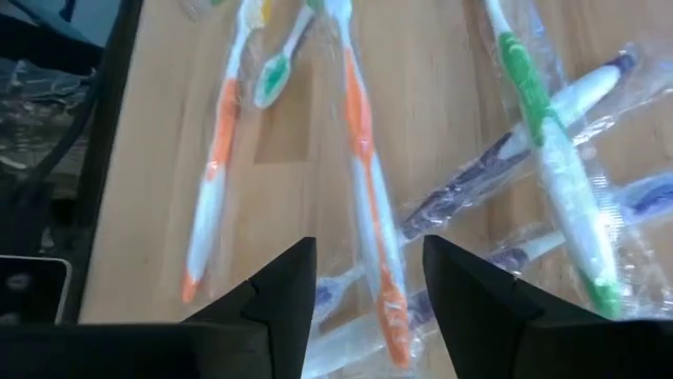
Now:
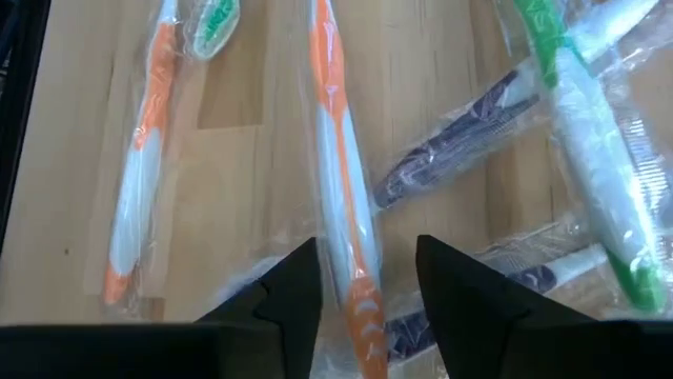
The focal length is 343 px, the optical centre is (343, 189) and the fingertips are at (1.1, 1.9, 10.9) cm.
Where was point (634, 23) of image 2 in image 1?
[600, 97]
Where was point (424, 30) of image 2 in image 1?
[439, 94]
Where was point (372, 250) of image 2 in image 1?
[399, 271]
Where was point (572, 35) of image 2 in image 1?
[554, 108]
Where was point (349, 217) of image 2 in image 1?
[378, 241]
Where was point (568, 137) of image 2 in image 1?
[551, 185]
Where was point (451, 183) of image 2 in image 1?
[464, 218]
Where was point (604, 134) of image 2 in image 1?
[577, 184]
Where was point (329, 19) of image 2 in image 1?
[359, 86]
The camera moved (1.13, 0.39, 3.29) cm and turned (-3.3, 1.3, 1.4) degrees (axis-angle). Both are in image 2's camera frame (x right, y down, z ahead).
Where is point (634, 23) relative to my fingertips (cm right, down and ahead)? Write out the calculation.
Match in image 1: (600, 97)
Lens distortion: small
With the camera's turn undone = (600, 97) rotated by (3.3, -1.3, -1.4) degrees = (590, 71)
Disparity in y = 71 - 23 = 48 px
Pixels from centre = 71 - 189 = -118 px
Depth = (focal length * move down - pixels from centre * move ahead) / disparity = (343 * 0.39 - (-118) * 3.29) / 48 = (133.77 - (-388.22)) / 48 = 521.99 / 48 = 10.9 cm
Right of the camera = (x - centre x) * depth / focal length = (634 - 343) * 10.9 / 343 = 9.2 cm
Down from the camera = (y - centre y) * depth / focal length = (23 - 189) * 10.9 / 343 = -5.3 cm
From the fingertips = (right, down, depth) - fingertips = (9.2, -5.3, 10.9) - (1.1, 1.9, 10.9) = (8.1, -7.2, 0.0) cm
Between the fingers? no
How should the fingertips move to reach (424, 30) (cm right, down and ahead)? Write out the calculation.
Match in image 1: (439, 94)
Lens distortion: small
With the camera's turn undone = (439, 94) rotated by (3.3, -1.3, -1.4) degrees = (430, 71)
Disparity in y = 71 - 30 = 41 px
Pixels from centre = 71 - 189 = -118 px
Depth = (focal length * move down - pixels from centre * move ahead) / disparity = (343 * 0.39 - (-118) * 3.29) / 41 = (133.77 - (-388.22)) / 41 = 521.99 / 41 = 12.7 cm
Right of the camera = (x - centre x) * depth / focal length = (424 - 343) * 12.7 / 343 = 3.0 cm
Down from the camera = (y - centre y) * depth / focal length = (30 - 189) * 12.7 / 343 = -5.9 cm
From the fingertips = (right, down, depth) - fingertips = (3.0, -5.9, 12.7) - (1.1, 1.9, 10.9) = (1.9, -7.8, 1.8) cm
Between the fingers? no
